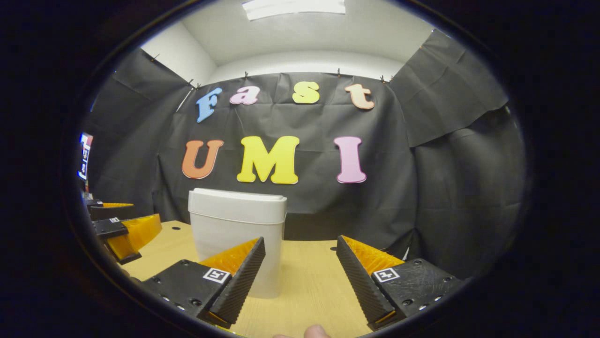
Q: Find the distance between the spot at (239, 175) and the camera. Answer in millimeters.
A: 800 millimeters.
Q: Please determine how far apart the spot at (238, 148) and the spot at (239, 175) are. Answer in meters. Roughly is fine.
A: 0.19 meters.
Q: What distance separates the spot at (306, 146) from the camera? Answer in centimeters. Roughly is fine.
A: 82 centimeters.
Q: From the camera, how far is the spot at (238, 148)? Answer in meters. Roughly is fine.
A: 0.83 meters.
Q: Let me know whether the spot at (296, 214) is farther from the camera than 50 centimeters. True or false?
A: True.
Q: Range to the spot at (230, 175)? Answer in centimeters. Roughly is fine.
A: 80 centimeters.
